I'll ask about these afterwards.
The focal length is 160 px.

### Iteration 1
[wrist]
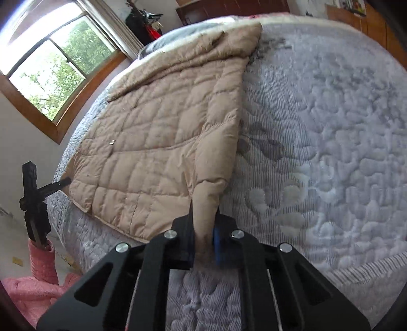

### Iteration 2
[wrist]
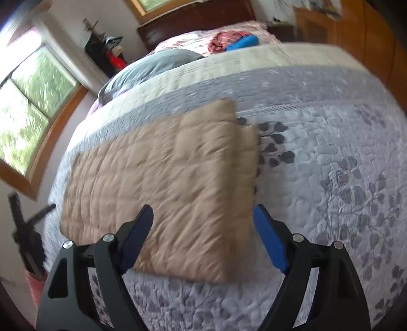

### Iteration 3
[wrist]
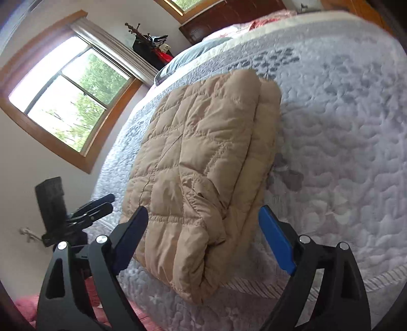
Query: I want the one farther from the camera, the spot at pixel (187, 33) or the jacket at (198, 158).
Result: the spot at pixel (187, 33)
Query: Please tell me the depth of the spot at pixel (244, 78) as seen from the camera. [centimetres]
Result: roughly 14.7 cm
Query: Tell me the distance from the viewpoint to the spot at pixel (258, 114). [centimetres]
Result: roughly 15.5 cm
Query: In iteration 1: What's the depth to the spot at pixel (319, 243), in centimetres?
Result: roughly 9.7 cm
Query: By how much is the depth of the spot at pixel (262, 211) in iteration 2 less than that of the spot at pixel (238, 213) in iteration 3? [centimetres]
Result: 3.8 cm
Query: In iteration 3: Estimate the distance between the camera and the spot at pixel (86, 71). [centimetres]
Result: roughly 137.0 cm
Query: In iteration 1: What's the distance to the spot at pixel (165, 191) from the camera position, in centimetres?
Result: roughly 17.2 cm
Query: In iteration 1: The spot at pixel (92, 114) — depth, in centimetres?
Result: roughly 58.5 cm
